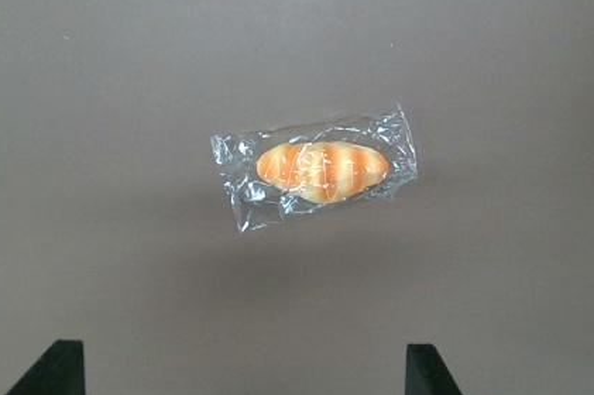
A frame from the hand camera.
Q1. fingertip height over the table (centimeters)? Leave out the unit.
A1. 42.0

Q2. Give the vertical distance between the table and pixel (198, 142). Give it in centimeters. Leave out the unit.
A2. 0.0

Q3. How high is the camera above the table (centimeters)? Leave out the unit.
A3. 57.4

